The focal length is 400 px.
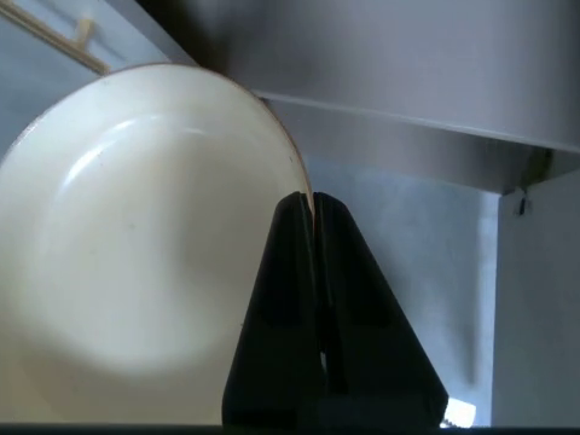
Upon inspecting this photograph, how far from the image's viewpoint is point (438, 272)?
765 mm

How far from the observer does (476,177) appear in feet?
2.12

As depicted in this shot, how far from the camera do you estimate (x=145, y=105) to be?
7.10 inches

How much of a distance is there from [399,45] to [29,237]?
1.261 feet

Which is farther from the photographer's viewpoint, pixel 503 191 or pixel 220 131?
pixel 503 191

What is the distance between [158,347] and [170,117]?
0.10m

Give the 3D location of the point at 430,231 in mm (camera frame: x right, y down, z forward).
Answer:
(269, 27, 764)

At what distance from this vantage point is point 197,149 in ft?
0.59

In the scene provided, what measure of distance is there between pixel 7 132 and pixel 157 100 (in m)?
0.62

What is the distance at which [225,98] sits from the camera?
165 millimetres

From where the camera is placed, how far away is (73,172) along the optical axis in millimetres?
188

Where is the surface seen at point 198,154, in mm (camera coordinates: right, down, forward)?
(-41, -29, 179)

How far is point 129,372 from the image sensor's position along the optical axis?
0.568 feet

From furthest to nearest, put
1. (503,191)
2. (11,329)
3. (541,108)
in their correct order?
(503,191), (541,108), (11,329)

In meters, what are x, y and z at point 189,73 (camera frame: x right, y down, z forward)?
(-0.042, -0.060, 0.165)

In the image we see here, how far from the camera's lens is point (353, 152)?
698 millimetres

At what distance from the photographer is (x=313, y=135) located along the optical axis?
2.342ft

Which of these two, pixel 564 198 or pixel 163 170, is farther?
pixel 564 198

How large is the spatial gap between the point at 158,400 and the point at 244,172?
0.10 metres

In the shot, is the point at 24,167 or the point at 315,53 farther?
the point at 315,53

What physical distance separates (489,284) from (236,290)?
69.7 centimetres

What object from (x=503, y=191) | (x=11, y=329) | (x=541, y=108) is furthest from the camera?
(x=503, y=191)

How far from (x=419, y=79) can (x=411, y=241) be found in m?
0.42
